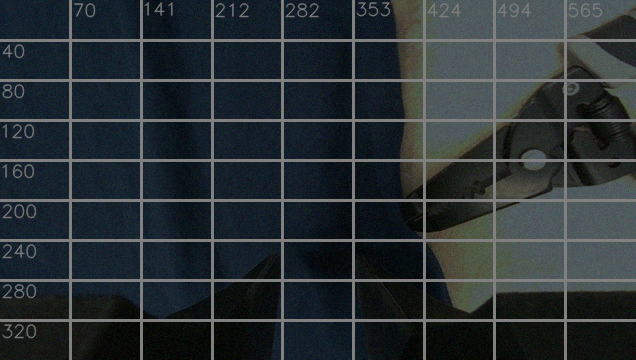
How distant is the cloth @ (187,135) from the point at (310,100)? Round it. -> In the real scene, the point at (310,100) and the cloth @ (187,135) are separated by 7 cm, point to point.
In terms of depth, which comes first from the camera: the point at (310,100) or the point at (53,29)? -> Of the point at (53,29) and the point at (310,100), the one nearer the lens is the point at (310,100).
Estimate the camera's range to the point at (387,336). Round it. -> The distance from the camera to the point at (387,336) comes out to 9 cm.
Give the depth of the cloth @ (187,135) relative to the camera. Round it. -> The cloth @ (187,135) lies at roughly 16 cm from the camera.
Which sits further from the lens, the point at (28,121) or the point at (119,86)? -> From the camera's viewpoint, the farther of the point at (119,86) and the point at (28,121) is the point at (28,121).
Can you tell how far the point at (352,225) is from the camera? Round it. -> The camera sees the point at (352,225) at a depth of 14 cm.
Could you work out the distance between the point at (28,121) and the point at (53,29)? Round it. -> The Euclidean distance from the point at (28,121) to the point at (53,29) measures 6 cm.
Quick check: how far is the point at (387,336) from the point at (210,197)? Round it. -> Taking depth into account, the point at (387,336) and the point at (210,197) are 12 cm apart.
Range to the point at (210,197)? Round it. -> Judging by eye, the point at (210,197) is 17 cm from the camera.
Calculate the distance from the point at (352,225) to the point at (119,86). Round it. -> Taking depth into account, the point at (352,225) and the point at (119,86) are 13 cm apart.
